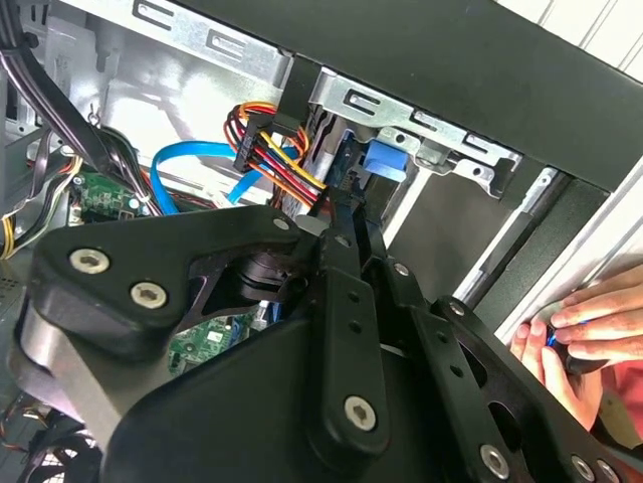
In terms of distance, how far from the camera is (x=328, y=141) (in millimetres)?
174

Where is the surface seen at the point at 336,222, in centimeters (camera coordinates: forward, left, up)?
(12.8, -0.5, 0.5)

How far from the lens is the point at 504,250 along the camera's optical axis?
0.557 ft

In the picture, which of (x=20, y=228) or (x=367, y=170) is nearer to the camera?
(x=367, y=170)

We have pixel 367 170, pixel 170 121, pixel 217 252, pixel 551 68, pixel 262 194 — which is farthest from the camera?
pixel 262 194

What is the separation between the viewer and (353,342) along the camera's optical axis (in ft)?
0.254

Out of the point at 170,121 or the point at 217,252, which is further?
the point at 170,121

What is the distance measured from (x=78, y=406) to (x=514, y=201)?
15.5 cm

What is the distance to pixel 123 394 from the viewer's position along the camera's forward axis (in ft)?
0.203

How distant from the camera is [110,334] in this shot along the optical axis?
0.065 meters

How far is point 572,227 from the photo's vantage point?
160 millimetres

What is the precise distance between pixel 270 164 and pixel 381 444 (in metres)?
0.125

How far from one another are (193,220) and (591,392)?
51.4 cm

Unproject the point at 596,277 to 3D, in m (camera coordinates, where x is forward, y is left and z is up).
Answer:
(0.407, -0.286, -0.039)

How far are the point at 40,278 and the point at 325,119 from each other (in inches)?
6.63

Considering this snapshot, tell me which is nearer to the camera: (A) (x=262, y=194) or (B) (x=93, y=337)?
(B) (x=93, y=337)

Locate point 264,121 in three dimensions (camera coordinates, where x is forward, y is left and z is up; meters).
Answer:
(0.160, 0.022, 0.047)

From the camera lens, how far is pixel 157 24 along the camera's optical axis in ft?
0.391

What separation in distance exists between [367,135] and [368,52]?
3.6 centimetres

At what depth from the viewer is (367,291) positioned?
97mm

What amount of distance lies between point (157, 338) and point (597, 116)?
156 millimetres

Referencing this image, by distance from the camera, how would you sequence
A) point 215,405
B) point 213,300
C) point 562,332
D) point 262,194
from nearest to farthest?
1. point 215,405
2. point 213,300
3. point 262,194
4. point 562,332

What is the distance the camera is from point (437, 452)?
7.1cm
